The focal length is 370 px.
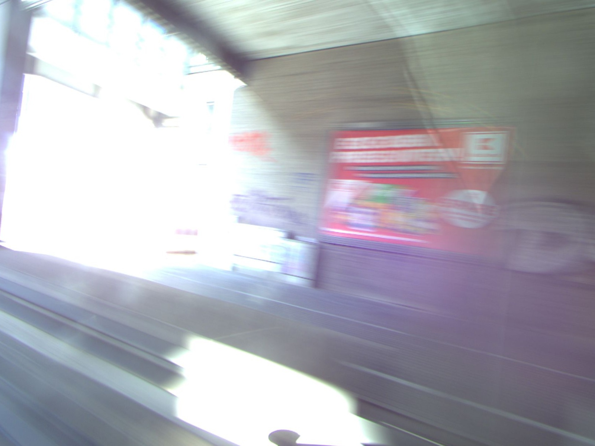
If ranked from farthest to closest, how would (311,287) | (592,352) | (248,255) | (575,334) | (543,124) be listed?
(248,255)
(311,287)
(575,334)
(592,352)
(543,124)

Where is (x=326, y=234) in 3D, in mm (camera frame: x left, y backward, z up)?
(-721, -9093, -278)

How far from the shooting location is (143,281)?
6.98m

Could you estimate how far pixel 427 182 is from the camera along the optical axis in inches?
318

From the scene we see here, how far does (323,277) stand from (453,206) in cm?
332

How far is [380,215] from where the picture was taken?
335 inches

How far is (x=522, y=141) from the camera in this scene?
1.89m

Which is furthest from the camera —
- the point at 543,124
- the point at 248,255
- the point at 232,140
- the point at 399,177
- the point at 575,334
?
the point at 232,140

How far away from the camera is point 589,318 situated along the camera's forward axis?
6.57 m

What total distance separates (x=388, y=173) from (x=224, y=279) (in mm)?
4463

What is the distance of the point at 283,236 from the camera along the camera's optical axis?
9.38m

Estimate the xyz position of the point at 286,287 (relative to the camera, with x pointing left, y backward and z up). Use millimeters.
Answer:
(261, -8329, -1428)

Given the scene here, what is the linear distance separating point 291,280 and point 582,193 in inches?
239

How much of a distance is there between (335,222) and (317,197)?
2.74 feet

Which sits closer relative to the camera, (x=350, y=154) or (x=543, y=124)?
(x=543, y=124)

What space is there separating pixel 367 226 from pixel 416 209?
1142 mm

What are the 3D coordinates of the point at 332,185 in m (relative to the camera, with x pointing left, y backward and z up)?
(-0.87, -9.13, 0.88)

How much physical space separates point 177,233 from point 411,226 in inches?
265

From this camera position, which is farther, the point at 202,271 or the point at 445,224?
the point at 202,271

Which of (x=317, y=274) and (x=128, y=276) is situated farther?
(x=317, y=274)

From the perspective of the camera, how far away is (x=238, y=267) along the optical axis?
9.90 metres

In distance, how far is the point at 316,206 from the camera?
30.9 feet

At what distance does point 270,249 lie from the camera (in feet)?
30.9
